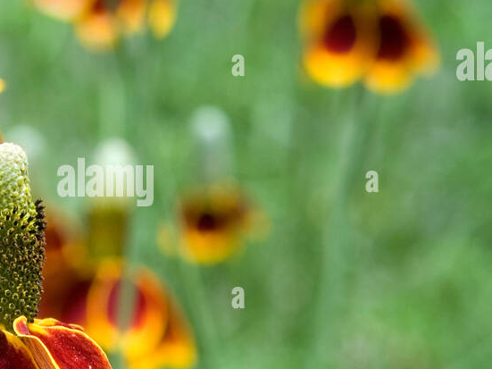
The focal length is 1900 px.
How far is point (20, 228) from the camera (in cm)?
27.4
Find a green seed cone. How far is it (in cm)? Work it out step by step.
Position in the image: (1, 239)
Opposite edges: (1, 323), (4, 142)
Size in pixels = √((4 - 1)² + (323 - 142)²) = 181 px
Real size ≈ 2.6 cm
Distance from the camera = focal length · real size / size in pixels = 1900 · 2.6 / 181 = 27.3 cm
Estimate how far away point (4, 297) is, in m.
0.28
